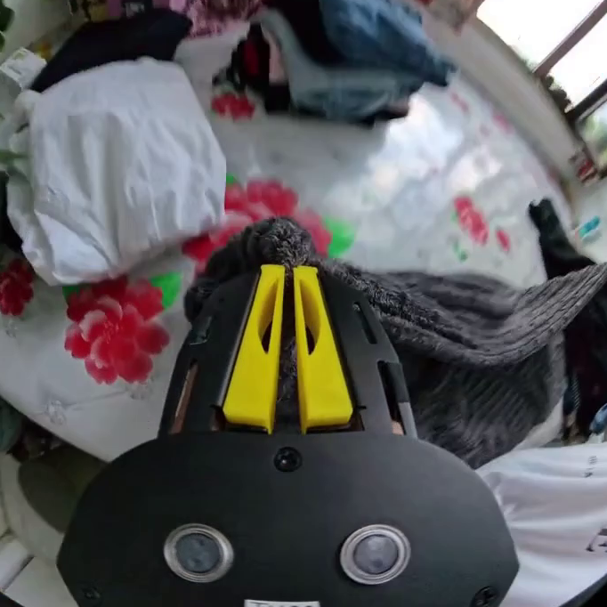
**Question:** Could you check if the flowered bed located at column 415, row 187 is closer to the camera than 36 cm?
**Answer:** no

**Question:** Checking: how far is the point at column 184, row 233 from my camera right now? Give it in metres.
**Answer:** 0.230

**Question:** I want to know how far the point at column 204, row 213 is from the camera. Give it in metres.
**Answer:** 0.238

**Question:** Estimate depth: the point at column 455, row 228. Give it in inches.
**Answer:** 19.4

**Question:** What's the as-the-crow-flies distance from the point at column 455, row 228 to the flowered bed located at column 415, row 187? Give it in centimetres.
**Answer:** 13.4

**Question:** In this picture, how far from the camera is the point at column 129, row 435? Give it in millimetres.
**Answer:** 220

